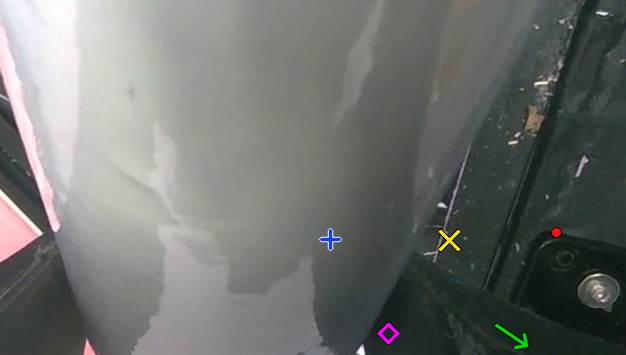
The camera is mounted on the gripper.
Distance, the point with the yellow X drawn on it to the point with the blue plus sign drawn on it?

Around 286 millimetres.

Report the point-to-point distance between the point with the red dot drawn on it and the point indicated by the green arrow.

Around 280 millimetres.

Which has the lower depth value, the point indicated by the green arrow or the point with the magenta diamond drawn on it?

It's the point indicated by the green arrow.

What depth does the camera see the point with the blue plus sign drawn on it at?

71 millimetres, roughly.

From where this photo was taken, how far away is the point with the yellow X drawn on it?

About 346 millimetres from the camera.

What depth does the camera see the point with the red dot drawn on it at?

That's 339 millimetres.

